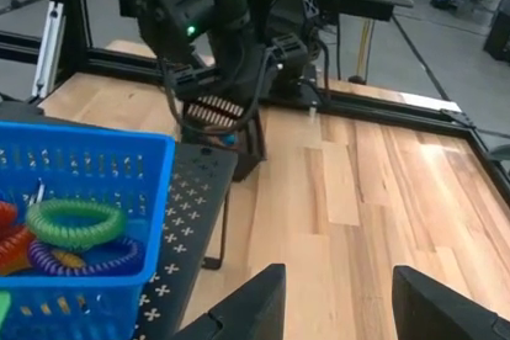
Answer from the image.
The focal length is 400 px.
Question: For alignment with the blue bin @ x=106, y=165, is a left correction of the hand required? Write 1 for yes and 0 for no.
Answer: 1

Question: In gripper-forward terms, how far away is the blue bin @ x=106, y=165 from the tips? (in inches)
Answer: Approx. 5.2 in.

